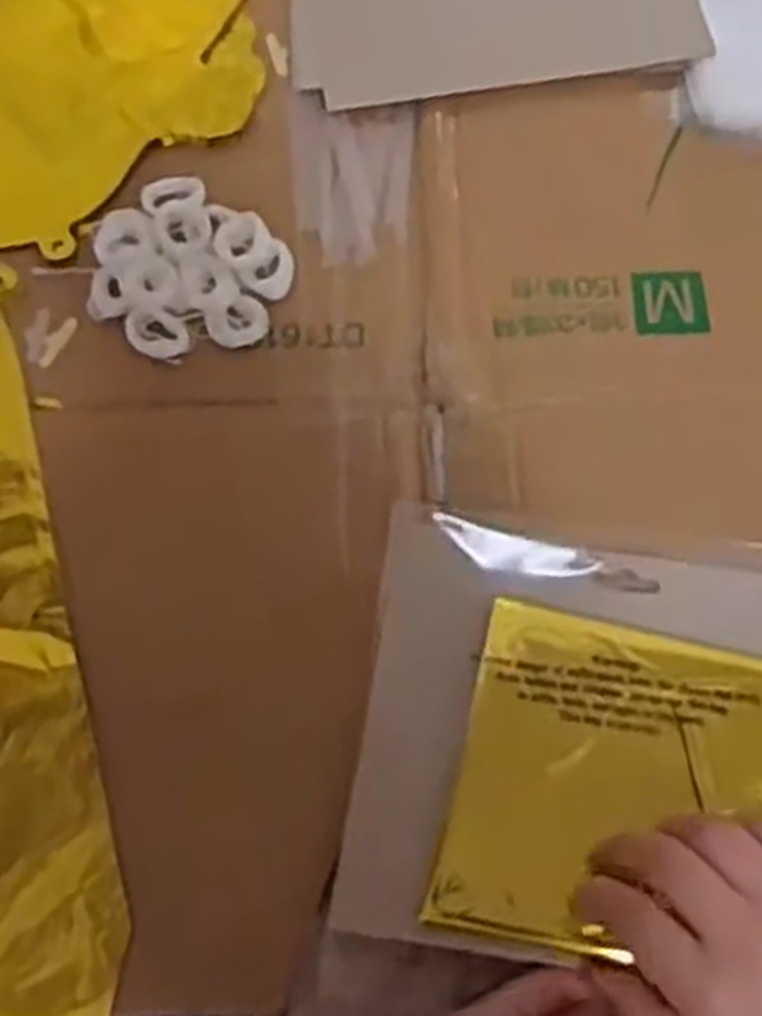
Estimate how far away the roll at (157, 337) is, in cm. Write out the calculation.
Opposite edges: (125, 334), (190, 334)
Physical span ≈ 2.9 cm
Span in pixels = 190 − 125 = 65 px
Focal length ≈ 1170 px
Distance = focal length × physical span ÷ span in pixels = 1170 × 2.9 ÷ 65 = 52.2 cm
